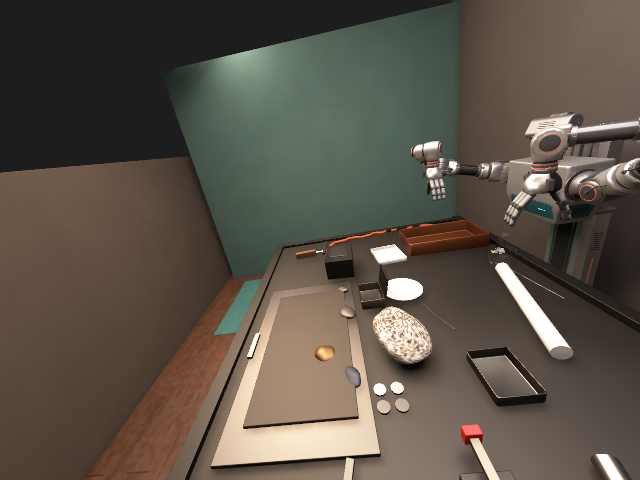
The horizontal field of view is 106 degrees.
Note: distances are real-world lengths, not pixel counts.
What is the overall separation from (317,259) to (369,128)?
1.687m

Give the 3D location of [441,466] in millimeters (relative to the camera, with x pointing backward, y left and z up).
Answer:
(-528, -267, -497)

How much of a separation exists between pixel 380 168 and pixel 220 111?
1803 mm

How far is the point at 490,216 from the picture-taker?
219.9cm

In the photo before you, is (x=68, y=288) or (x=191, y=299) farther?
(x=191, y=299)

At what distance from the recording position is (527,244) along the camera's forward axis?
181.3 cm

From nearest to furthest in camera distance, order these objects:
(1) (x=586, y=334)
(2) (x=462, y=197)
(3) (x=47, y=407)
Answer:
(1) (x=586, y=334) → (3) (x=47, y=407) → (2) (x=462, y=197)

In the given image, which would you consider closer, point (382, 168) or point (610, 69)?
point (610, 69)

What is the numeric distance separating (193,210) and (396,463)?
9.231ft

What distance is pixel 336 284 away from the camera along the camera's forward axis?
4.115 feet

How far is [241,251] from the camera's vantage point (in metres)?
3.098

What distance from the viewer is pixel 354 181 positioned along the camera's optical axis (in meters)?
2.737

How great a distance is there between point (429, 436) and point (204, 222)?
2919mm

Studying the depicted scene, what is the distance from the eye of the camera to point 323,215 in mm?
2893

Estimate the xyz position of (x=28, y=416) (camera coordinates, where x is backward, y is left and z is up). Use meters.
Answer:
(-1.138, 1.379, -0.835)

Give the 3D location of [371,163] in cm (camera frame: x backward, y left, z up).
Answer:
(-266.0, -57.0, 84.6)

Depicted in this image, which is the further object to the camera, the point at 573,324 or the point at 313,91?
the point at 313,91

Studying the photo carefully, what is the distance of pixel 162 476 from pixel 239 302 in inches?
59.51

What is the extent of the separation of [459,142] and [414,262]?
188.5 cm

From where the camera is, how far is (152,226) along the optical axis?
2076 mm

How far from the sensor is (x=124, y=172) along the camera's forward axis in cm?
188.1

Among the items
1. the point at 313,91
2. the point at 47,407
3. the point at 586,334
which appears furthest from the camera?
the point at 313,91

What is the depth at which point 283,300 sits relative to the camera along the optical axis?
1.188 meters
